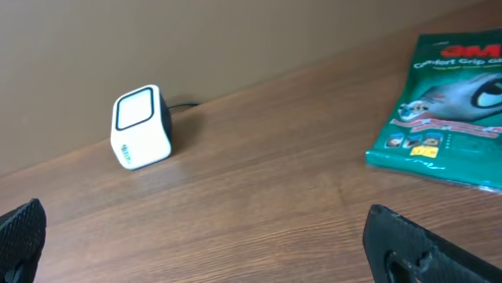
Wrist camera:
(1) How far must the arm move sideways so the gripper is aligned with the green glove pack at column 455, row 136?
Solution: Right: 23.9 cm
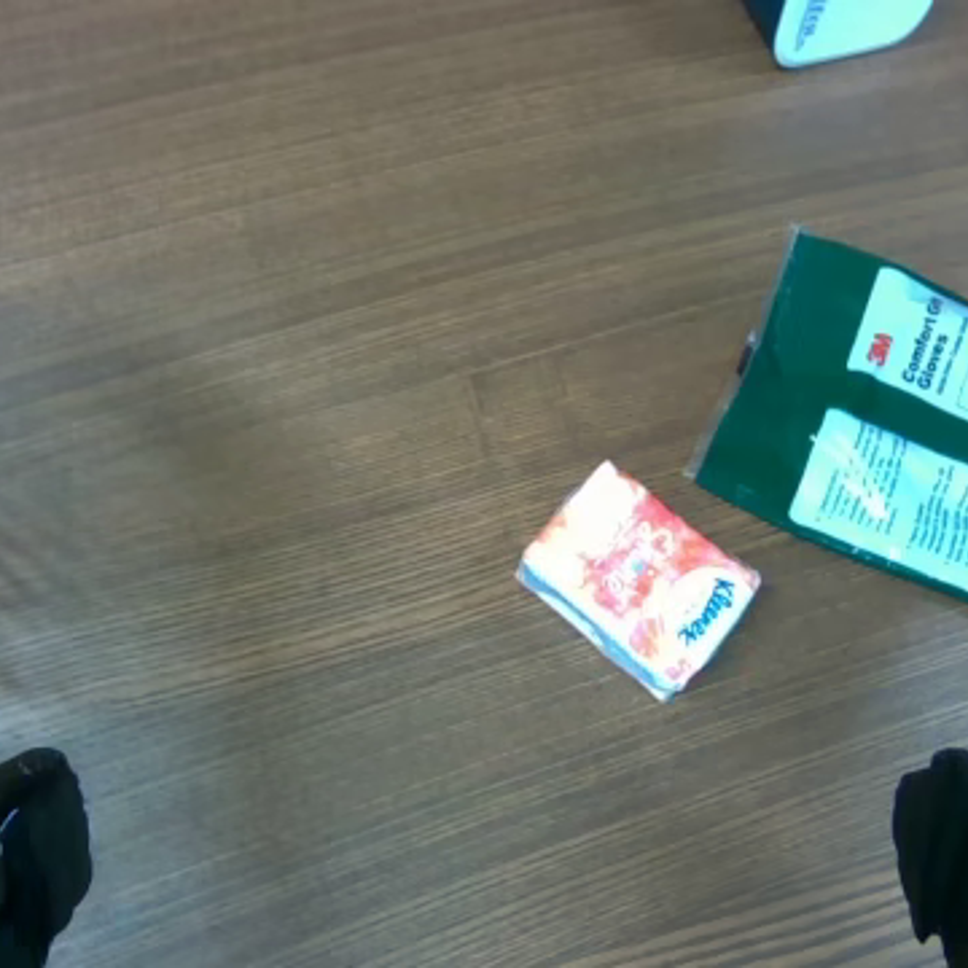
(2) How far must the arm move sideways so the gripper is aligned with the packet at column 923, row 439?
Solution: Right: 17.3 cm
